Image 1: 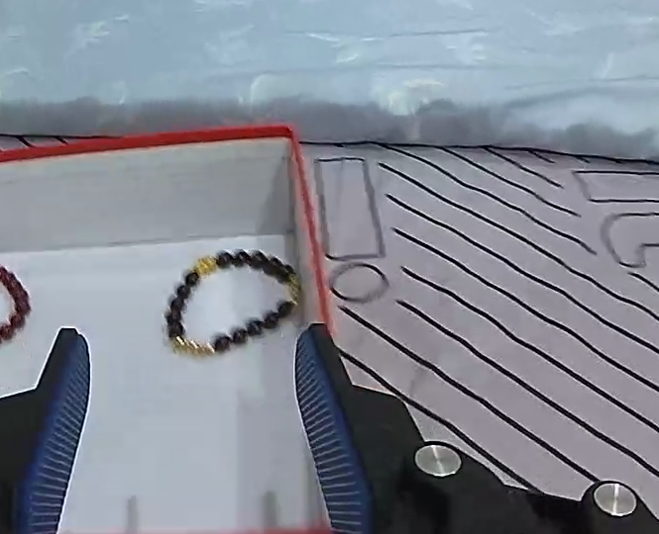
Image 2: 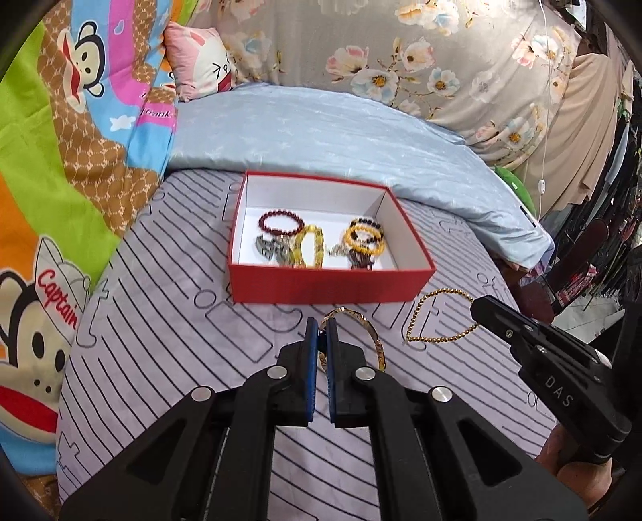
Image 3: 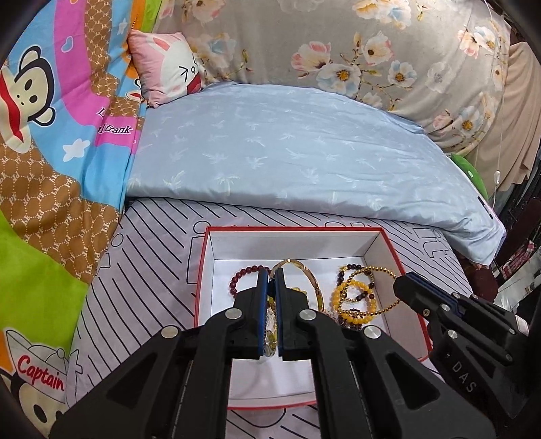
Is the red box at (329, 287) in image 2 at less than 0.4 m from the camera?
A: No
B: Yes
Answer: B
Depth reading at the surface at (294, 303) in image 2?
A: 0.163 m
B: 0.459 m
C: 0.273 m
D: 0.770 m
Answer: C
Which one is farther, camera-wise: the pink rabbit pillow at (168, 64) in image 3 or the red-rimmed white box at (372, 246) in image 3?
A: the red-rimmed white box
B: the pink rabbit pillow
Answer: B
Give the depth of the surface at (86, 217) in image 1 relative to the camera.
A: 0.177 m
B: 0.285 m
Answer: B
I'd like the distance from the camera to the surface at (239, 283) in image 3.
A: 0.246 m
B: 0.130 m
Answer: A
